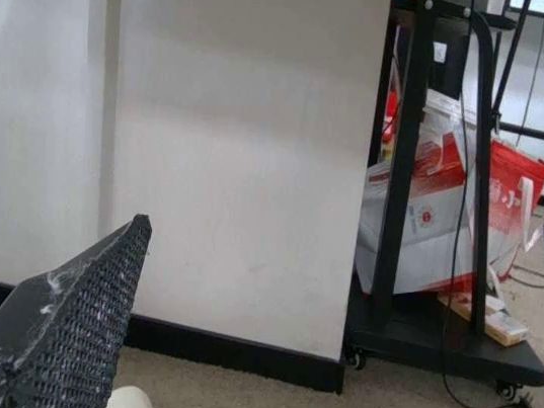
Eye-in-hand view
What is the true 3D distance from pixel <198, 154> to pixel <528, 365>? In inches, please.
Approx. 27.1 inches
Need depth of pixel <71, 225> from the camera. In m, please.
Approx. 0.877 metres
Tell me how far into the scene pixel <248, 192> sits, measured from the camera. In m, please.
Approx. 0.840 metres
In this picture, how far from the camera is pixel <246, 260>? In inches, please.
Approx. 33.9 inches
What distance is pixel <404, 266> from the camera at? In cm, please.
Approx. 98.6 centimetres
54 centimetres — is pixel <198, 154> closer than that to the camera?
No
